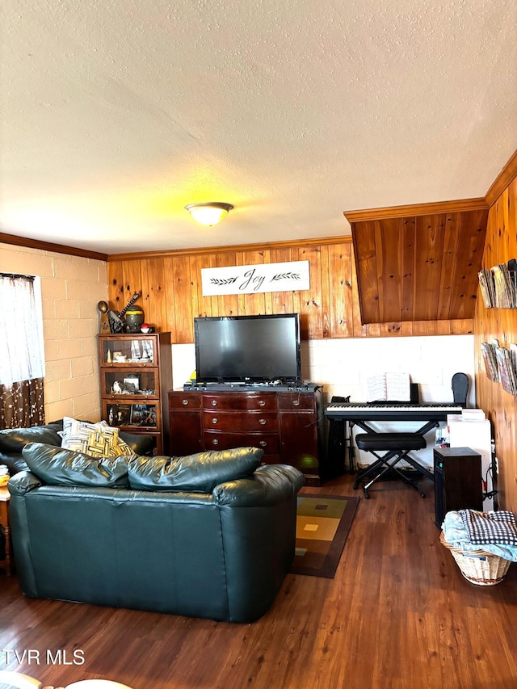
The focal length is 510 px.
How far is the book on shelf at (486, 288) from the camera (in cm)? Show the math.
Edge pixels: (484, 269), (489, 308)
True span: about 26.5 cm
Span in pixels = sqrt((489 - 484)^2 + (308 - 269)^2) = 39 px
Depth = focal length * true span / span in pixels = 510 * 26.5 / 39 = 346.5 cm
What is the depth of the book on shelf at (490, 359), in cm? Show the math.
Edge pixels: (488, 342), (491, 380)
True span: about 25.8 cm
Span in pixels = sqrt((491 - 488)^2 + (380 - 342)^2) = 38 px
Depth = focal length * true span / span in pixels = 510 * 25.8 / 38 = 346.3 cm
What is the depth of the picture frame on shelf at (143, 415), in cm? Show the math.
Edge pixels: (130, 415), (156, 415)
True span: about 28.3 cm
Span in pixels = 156 - 130 = 26 px
Depth = focal length * true span / span in pixels = 510 * 28.3 / 26 = 555.1 cm
